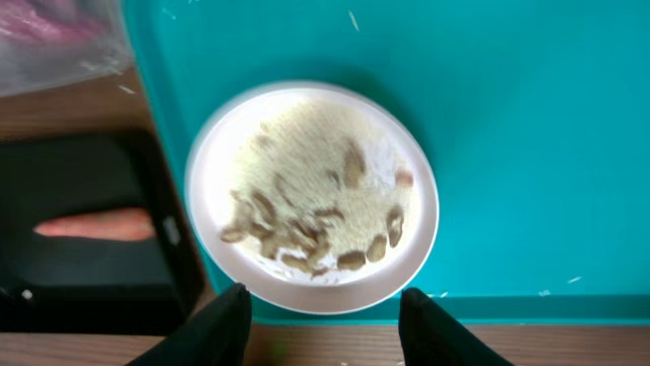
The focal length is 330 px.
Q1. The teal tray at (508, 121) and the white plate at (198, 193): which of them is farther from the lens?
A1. The white plate

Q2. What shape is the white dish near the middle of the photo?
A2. The white dish is round.

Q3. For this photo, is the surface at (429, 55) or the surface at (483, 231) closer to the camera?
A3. The surface at (429, 55)

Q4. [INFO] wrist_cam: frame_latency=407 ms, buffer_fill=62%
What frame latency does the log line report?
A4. 407 ms

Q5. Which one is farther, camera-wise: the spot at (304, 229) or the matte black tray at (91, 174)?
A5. The matte black tray

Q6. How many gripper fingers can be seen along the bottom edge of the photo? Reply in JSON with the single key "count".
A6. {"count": 2}

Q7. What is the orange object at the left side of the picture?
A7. A carrot

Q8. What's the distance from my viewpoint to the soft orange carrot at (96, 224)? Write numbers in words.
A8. Twenty-nine centimetres

